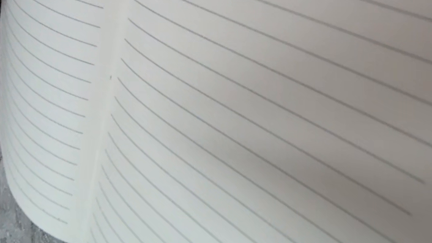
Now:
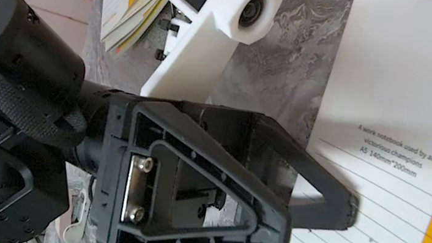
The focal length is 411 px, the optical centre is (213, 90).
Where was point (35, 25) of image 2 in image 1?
moved
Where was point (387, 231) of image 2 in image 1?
[195, 166]
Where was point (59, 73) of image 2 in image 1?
moved
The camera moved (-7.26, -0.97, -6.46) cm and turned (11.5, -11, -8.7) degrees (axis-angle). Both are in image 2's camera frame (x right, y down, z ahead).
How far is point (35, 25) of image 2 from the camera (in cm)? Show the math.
In image 1: it moved, so can't triangulate
Estimated depth ≈ 22.6 cm
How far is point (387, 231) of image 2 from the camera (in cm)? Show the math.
In image 1: (195, 166)
Lens distortion: small, but non-square pixels can throw off triangulation
Estimated depth ≈ 20.7 cm
